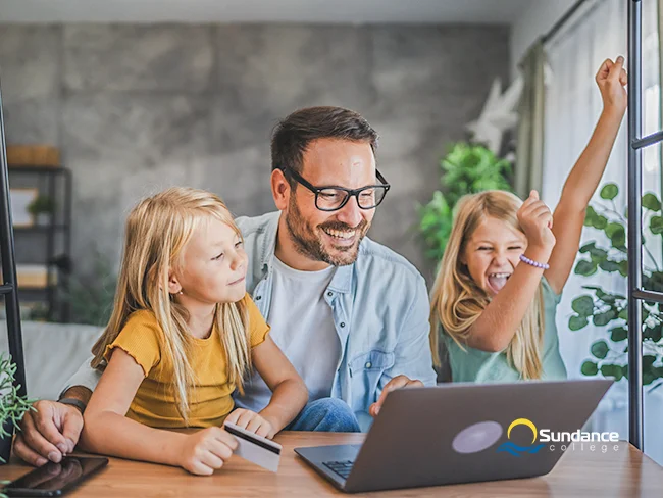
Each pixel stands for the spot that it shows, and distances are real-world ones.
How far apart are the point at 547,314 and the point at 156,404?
3.42 feet

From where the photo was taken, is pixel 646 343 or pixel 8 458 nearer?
pixel 8 458

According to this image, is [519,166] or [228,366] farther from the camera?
[519,166]

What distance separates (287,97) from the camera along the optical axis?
526cm

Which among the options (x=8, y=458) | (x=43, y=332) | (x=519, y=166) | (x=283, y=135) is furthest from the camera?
(x=519, y=166)

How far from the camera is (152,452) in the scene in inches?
42.5

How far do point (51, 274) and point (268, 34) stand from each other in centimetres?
238

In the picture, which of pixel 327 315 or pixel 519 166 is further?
pixel 519 166

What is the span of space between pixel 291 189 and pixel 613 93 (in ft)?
2.47

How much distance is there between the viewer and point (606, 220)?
6.33 feet

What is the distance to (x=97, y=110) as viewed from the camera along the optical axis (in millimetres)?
5277

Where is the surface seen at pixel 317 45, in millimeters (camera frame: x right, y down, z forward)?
(-102, -1506, 5258)

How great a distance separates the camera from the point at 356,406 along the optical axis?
1.72 m

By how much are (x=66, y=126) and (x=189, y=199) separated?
4316 mm

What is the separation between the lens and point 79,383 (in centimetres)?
141

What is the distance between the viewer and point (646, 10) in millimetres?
2617

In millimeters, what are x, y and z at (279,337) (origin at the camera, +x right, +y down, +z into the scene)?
(-123, 211, 1701)

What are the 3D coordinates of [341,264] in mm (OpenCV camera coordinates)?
(23, 37, 1659)

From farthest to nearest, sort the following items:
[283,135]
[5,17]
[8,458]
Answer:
[5,17] > [283,135] > [8,458]

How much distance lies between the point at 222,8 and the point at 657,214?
374 cm

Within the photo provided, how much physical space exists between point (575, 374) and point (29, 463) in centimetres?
281

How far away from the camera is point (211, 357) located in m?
1.42

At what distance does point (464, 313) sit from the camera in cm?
188
